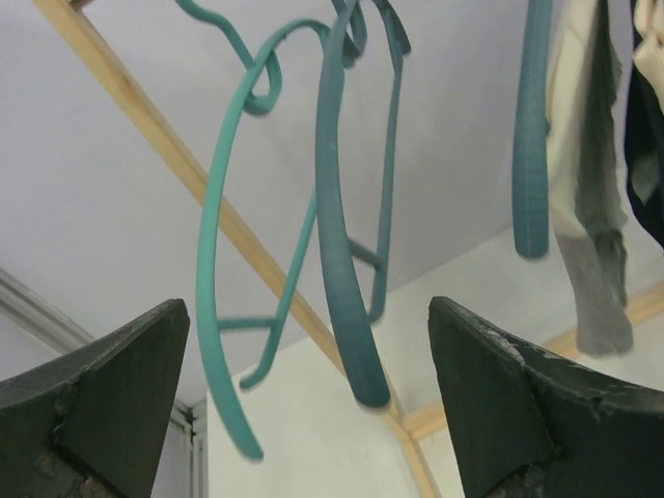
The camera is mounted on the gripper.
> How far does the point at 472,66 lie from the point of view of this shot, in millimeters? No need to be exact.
~577 mm.
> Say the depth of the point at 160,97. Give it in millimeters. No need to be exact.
~507 mm.
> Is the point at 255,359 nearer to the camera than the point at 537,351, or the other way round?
The point at 537,351.
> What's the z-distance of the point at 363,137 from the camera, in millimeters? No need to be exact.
~592 mm.
